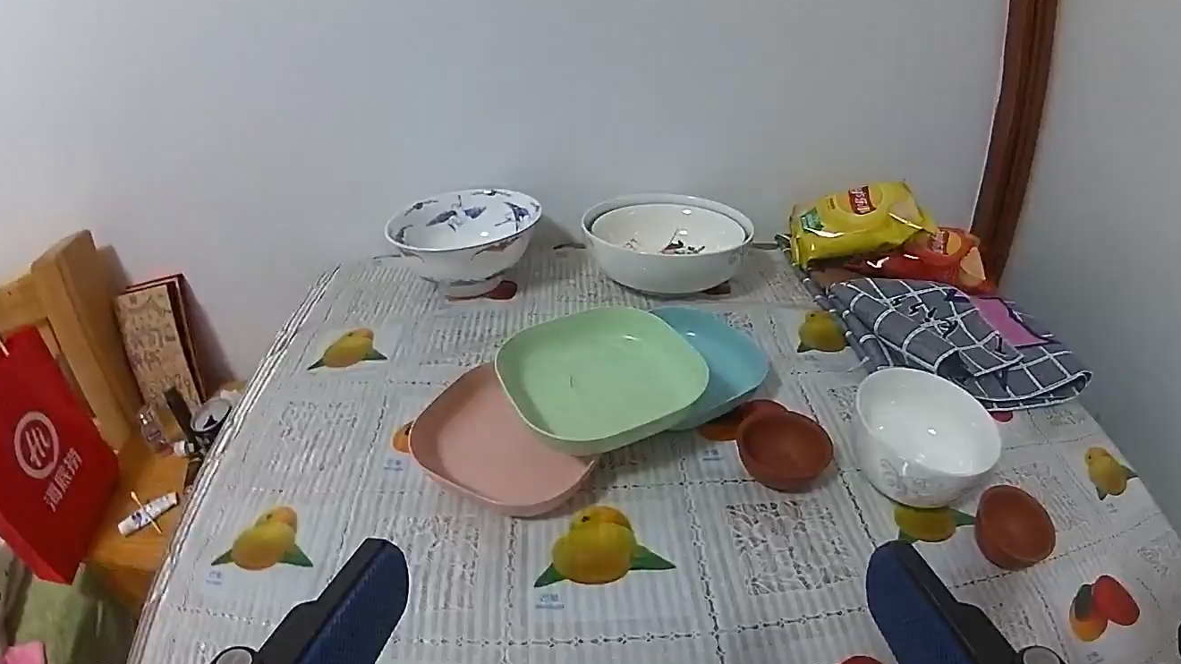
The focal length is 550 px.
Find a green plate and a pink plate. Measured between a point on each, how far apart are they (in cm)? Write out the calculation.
Green plate: at (595, 381), depth ~ 42.8 cm
Pink plate: at (471, 442), depth ~ 41.3 cm
Difference across the image ~ 10.7 cm
Depth difference = 42.8 - 41.3 = 1.5 cm
Straight-line distance = sqrt(difference across the image**2 + depth difference**2) = sqrt(10.7**2 + 1.5**2) = 10.8 cm
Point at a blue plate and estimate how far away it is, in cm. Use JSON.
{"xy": [734, 361], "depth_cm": 48.9}
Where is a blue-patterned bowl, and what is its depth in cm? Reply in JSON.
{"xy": [496, 224], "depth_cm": 65.1}
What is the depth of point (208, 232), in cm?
61.2
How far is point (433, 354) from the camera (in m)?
0.509
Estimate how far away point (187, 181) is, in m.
0.559
